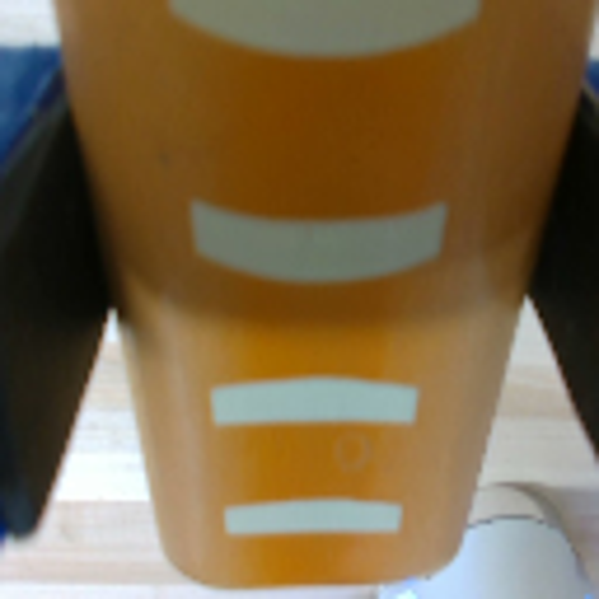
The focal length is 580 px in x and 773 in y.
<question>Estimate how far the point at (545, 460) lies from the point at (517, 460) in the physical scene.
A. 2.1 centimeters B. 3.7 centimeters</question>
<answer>A</answer>
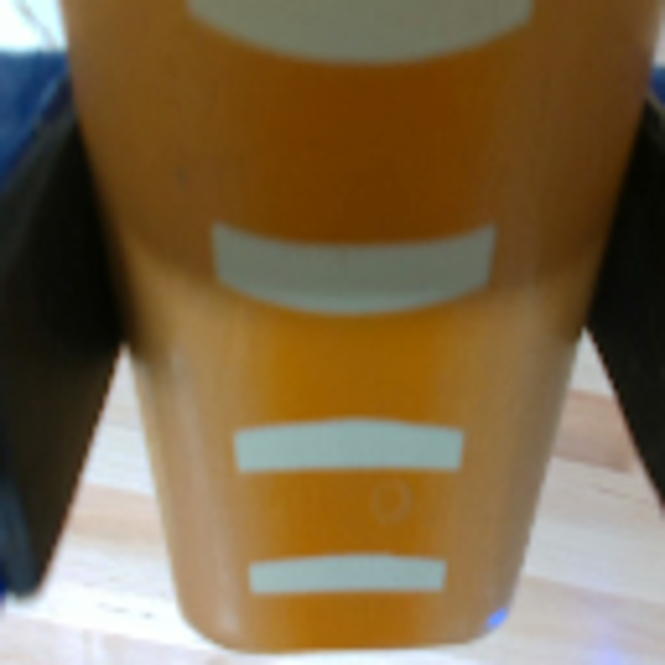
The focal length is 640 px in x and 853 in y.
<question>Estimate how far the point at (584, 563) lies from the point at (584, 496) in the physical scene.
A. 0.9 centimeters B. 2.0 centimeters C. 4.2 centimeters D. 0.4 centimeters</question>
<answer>C</answer>
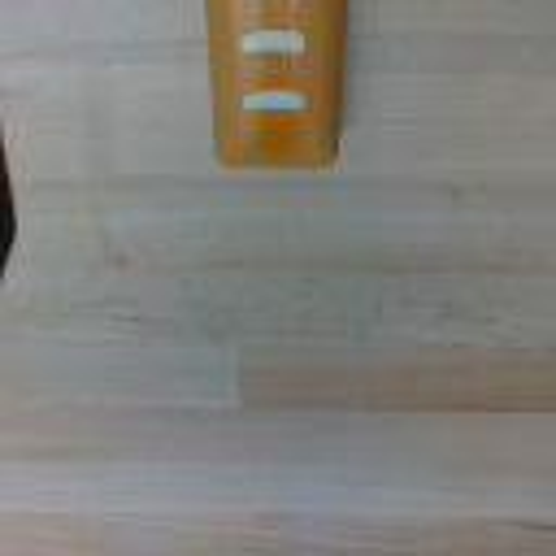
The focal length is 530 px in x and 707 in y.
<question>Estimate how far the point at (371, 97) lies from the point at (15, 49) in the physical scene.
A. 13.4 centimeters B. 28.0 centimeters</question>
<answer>A</answer>
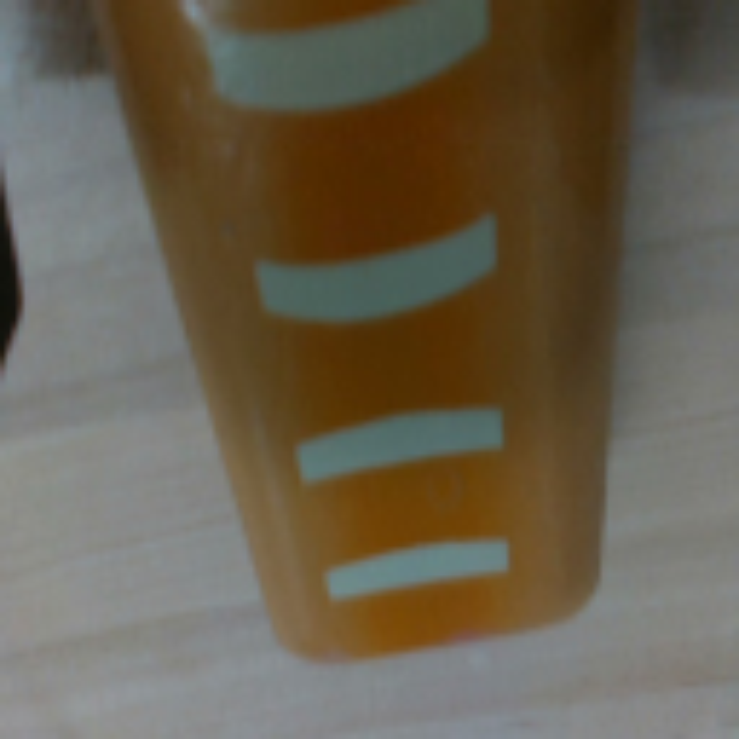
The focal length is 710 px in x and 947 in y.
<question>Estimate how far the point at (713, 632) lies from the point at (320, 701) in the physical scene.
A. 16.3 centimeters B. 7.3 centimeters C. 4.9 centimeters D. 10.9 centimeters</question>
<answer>B</answer>
